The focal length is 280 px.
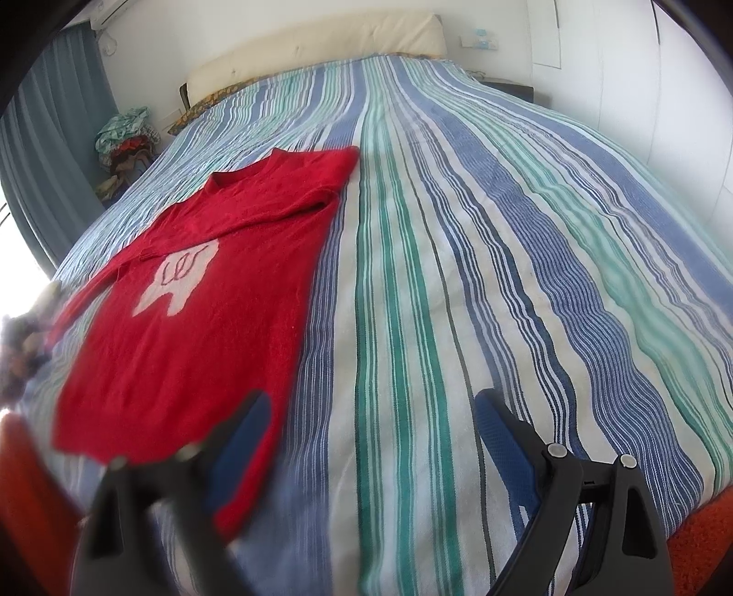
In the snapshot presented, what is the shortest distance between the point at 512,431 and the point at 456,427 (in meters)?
0.056

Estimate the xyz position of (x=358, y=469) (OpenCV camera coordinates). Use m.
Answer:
(-0.005, 0.077, 0.127)

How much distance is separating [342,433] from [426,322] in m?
0.085

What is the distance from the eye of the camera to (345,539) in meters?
0.103

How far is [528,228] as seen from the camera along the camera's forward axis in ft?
0.708

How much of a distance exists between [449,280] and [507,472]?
5.65 inches

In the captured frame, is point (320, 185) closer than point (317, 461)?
No

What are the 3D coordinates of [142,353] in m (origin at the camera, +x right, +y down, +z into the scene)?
(-0.210, 0.035, 0.197)

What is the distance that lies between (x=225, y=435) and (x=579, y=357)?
0.184 meters

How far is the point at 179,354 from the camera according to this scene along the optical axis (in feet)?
0.607

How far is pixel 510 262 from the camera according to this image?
19.6cm

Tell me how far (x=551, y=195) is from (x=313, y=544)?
14.39 inches

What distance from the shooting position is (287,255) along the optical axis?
0.231m

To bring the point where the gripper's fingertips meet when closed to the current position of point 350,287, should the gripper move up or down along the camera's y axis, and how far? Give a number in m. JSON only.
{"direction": "up", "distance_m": 0.057}

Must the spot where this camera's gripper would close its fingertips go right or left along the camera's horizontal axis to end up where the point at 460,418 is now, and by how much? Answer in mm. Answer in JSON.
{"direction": "right", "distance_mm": 46}

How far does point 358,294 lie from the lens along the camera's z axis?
0.201 meters

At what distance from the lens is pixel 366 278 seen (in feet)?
0.686

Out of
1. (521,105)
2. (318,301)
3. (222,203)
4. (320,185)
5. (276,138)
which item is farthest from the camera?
(276,138)

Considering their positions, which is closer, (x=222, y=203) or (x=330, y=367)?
(x=330, y=367)

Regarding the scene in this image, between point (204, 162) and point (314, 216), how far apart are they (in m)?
0.722

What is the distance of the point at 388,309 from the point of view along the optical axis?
0.189 m

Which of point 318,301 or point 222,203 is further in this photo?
point 222,203

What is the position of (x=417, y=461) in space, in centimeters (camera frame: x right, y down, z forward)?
(2.4, 7.2, 12.4)

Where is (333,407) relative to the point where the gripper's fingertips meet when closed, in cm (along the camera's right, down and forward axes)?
(-2.1, 1.5, 2.2)

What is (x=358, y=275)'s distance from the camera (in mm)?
212

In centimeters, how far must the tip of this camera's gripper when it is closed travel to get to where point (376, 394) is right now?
2.5

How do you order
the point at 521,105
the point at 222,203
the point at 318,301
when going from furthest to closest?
the point at 521,105 > the point at 222,203 > the point at 318,301
